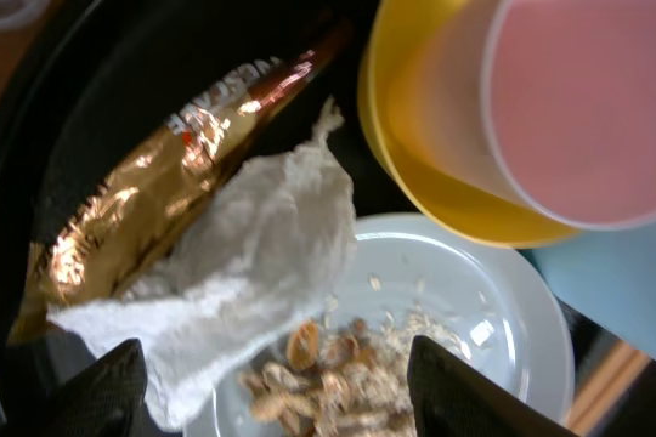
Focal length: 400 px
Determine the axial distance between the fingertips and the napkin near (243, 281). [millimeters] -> ~42 millimeters.
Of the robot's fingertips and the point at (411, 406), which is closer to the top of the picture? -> The robot's fingertips.
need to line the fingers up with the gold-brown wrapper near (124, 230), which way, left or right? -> Left.
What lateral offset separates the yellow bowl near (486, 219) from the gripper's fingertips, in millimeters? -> 76 millimeters right.
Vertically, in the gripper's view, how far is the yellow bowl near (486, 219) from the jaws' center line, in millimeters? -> 10 millimeters up.
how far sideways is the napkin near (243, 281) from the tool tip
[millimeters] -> 12 millimeters left.
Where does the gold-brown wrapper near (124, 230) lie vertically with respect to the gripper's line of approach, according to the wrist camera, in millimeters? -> 2 millimeters up.
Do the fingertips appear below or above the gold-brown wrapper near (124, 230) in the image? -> Below.
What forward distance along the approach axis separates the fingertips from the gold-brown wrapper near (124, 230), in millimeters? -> ~63 millimeters.
